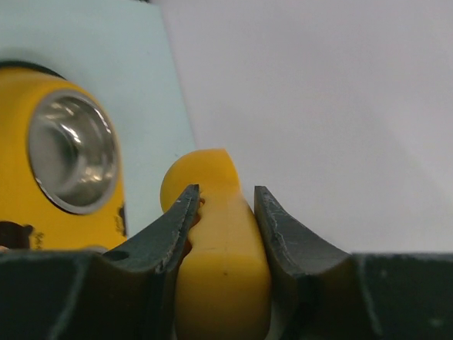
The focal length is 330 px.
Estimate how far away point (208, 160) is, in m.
0.184
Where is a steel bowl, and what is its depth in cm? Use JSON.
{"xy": [72, 143], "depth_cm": 39.7}
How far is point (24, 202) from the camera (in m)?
0.282
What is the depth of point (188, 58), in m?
0.744
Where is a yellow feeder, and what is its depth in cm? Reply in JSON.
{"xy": [31, 172], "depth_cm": 29.1}
